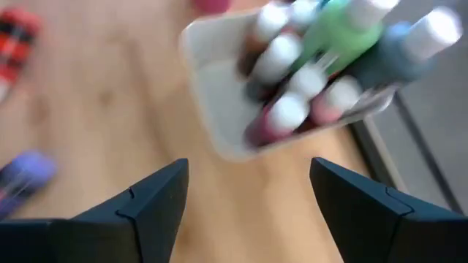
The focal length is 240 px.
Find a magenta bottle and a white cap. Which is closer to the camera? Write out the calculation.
Magenta bottle: pixel (281, 116), depth ≈ 19.4 cm
White cap: pixel (436, 31), depth ≈ 16.1 cm
Compare the depths: 16.1 < 19.4
Answer: white cap
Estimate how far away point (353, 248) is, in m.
0.079
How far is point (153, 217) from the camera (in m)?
0.068
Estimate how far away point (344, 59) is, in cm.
19.7
